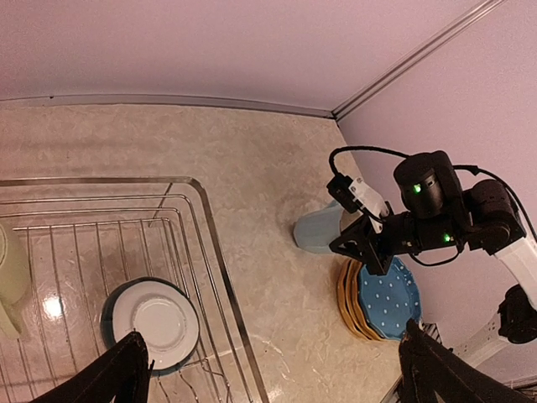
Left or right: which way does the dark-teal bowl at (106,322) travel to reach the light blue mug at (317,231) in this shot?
right

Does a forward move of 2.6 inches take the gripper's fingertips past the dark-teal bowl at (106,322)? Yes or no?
No

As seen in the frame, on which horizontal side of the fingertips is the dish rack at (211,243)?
left

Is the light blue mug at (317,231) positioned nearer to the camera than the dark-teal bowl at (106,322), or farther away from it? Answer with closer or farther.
farther

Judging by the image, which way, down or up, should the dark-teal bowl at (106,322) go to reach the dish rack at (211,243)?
up

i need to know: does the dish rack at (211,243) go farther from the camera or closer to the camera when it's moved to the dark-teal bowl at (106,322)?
closer

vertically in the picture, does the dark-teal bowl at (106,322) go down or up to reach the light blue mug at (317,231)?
up

